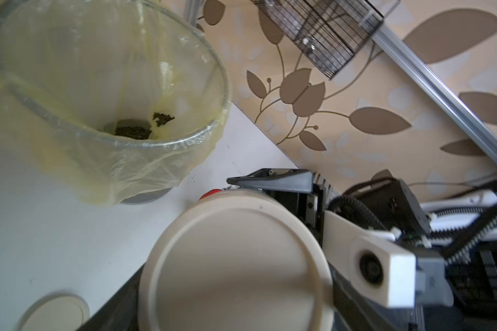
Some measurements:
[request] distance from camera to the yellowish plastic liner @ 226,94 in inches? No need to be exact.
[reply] 11
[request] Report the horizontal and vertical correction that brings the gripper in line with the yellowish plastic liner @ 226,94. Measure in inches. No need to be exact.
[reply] left by 1 and up by 2
